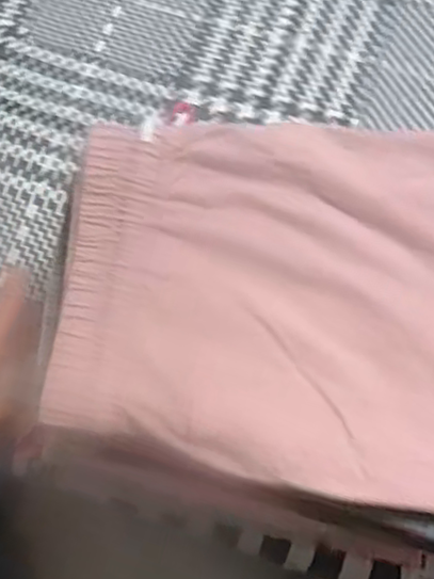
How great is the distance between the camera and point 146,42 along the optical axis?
641mm

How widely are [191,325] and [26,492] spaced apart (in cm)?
19.7

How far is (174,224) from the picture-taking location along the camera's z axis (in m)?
0.424

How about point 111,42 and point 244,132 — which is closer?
point 244,132

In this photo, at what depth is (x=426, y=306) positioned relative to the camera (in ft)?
1.487

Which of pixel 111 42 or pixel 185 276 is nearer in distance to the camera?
pixel 185 276

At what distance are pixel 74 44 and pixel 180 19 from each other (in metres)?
0.100

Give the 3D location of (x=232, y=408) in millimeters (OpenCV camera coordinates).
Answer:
(8, 69, 406)

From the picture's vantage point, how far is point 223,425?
402 mm

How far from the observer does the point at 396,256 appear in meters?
0.446

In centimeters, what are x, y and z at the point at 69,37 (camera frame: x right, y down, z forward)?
(-13.3, -22.4, 63.3)

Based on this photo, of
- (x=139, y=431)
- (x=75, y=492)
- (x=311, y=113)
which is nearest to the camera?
(x=139, y=431)

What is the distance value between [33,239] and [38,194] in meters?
0.040

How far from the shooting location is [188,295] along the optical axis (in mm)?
420

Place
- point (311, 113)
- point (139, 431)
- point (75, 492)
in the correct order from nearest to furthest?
point (139, 431)
point (75, 492)
point (311, 113)

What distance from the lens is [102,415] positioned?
0.390 metres

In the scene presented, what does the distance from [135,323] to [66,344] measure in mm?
42

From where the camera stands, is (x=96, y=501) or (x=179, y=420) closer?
(x=179, y=420)

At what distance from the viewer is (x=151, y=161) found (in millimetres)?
421

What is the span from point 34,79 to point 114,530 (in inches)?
15.24

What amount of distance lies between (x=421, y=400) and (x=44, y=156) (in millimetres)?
354

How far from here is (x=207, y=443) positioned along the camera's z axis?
39.7 cm

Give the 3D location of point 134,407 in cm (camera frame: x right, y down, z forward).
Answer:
(-4.7, 6.7, 39.5)
